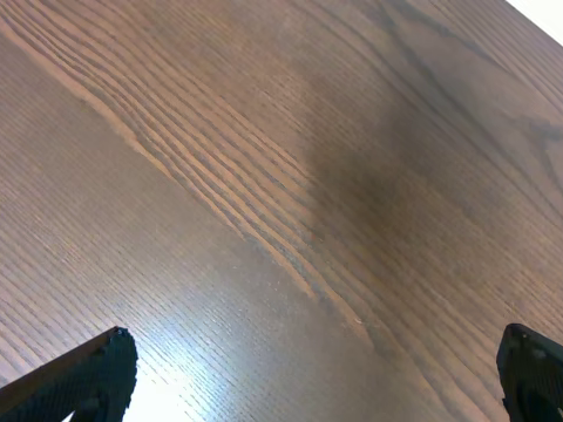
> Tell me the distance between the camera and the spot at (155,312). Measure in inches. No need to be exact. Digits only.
12
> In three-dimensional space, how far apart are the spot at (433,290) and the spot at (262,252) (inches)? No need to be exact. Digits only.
6
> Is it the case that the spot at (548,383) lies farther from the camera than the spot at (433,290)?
Nope
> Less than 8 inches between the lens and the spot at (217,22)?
Nope
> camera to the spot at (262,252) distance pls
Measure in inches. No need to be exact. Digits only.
12
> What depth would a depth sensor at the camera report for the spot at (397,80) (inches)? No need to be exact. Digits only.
14
